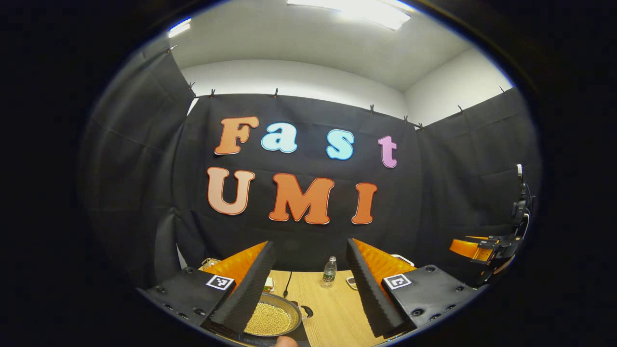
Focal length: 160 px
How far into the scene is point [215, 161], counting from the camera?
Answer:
828 millimetres.
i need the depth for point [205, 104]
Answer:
884 millimetres.
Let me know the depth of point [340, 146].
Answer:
992 millimetres.
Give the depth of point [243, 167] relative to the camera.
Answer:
860 millimetres.
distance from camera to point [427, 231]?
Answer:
726 millimetres.
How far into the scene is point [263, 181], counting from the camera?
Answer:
873 millimetres.
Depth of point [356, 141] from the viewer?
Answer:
1014 millimetres.
